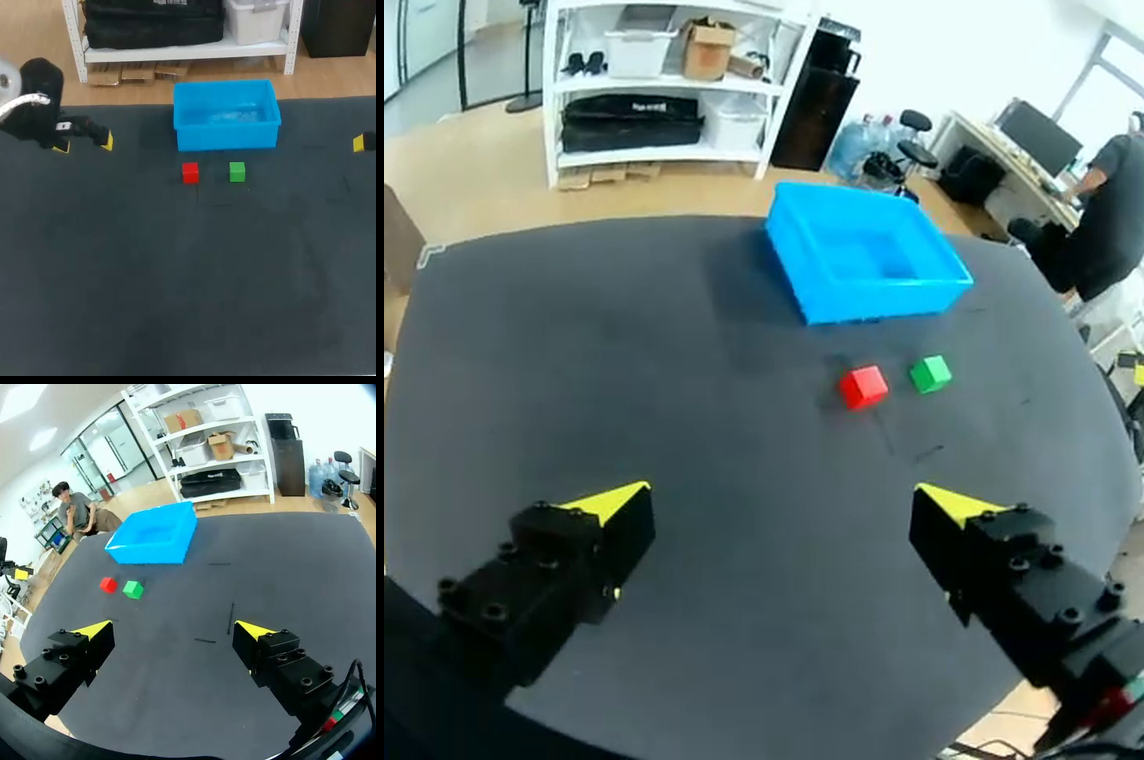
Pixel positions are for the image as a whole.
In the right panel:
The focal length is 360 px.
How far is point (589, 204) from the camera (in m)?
1.35
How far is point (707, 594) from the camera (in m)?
0.21
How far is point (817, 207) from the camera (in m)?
0.43
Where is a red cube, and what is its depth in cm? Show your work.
Pixel: (864, 386)
Opposite edges: (843, 395), (884, 379)
Size in pixels = √((884 − 843)² + (395 − 379)²) = 44 px
Real size ≈ 4.2 cm
Distance from the camera = focal length × real size ÷ size in pixels = 360 × 4.2 ÷ 44 = 34.4 cm
